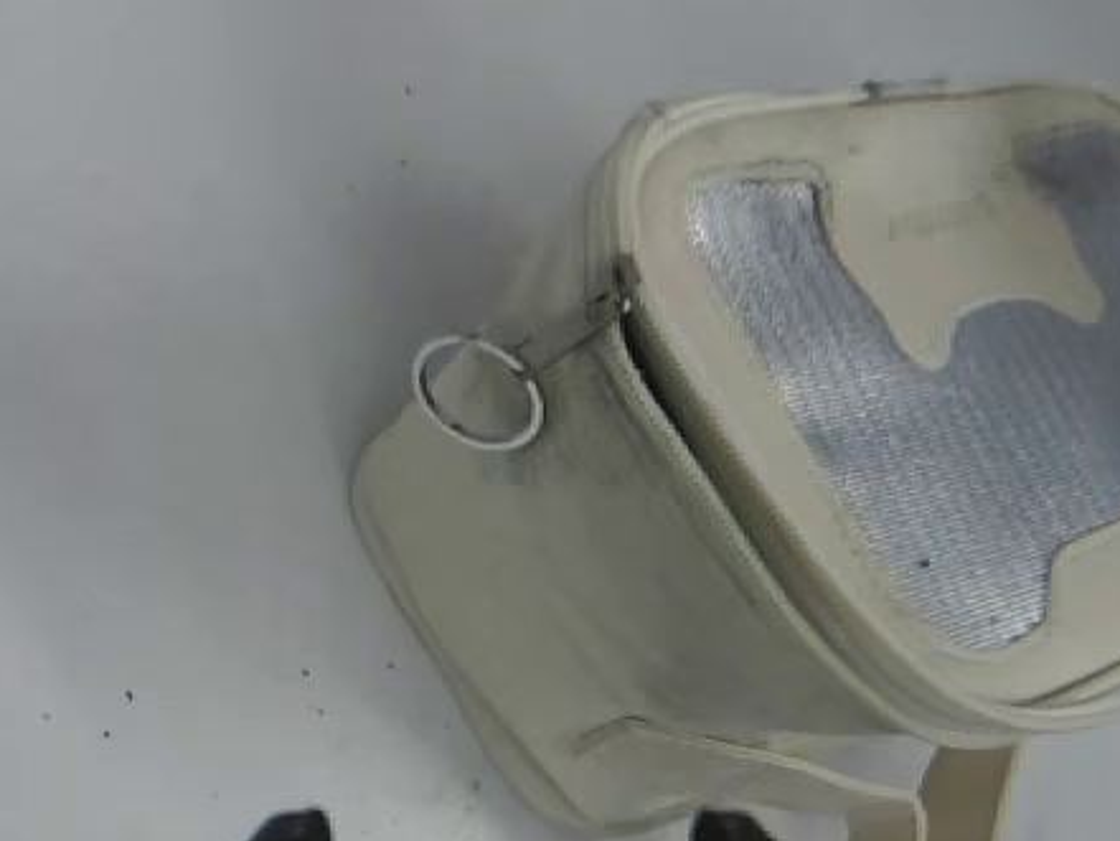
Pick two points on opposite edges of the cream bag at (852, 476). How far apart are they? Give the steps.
Actual size ≈ 14.5 cm
Opposite edges: (572, 215), (1105, 712)
Size in the image = sqrt((1105 - 572)^2 + (712 - 215)^2) = 729 px
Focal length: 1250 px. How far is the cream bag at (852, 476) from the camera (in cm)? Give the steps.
Distance = focal length * actual size / size in the image = 1250 * 14.5 / 729 = 24.9 cm
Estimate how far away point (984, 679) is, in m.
0.240
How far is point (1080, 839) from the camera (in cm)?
42.1
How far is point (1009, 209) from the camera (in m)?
0.290
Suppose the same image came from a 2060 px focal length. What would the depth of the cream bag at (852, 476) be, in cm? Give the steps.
Distance = focal length * actual size / size in the image = 2060 * 14.5 / 729 = 41.0 cm
